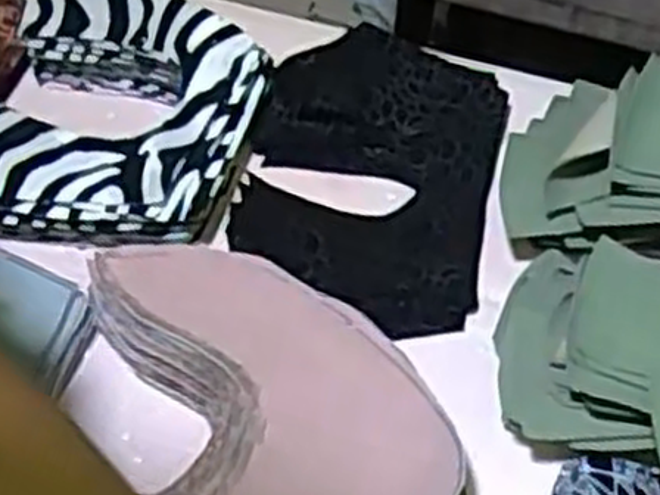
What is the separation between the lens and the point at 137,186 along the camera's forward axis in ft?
1.700

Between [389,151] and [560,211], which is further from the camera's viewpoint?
[389,151]

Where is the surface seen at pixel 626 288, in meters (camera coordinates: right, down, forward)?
(0.121, 0.016, 0.448)

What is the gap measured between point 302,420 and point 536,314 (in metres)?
0.109

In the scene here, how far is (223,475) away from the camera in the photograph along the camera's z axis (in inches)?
17.14

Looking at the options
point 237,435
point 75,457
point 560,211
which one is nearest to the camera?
point 75,457

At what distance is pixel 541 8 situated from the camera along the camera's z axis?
676mm

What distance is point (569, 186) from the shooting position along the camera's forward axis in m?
0.507

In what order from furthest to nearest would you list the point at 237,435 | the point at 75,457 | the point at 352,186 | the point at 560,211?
the point at 352,186, the point at 560,211, the point at 237,435, the point at 75,457

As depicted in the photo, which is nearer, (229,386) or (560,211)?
(229,386)

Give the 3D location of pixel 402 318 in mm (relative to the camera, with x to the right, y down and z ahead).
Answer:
(34, 33, 516)

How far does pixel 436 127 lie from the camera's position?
57.1cm

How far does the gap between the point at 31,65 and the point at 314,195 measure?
176 millimetres

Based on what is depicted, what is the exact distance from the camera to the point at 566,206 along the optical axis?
513mm

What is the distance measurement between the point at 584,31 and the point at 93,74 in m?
0.298

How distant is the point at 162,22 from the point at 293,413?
0.765 feet

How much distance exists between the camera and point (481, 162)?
0.561 m

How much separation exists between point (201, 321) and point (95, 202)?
87 millimetres

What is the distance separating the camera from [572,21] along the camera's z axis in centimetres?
67.4

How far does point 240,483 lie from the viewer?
446mm

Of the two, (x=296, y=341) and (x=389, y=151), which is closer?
(x=296, y=341)

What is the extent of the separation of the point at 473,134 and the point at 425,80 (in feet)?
0.130

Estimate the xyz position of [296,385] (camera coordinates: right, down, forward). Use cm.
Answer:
(-1.3, 5.6, 45.9)
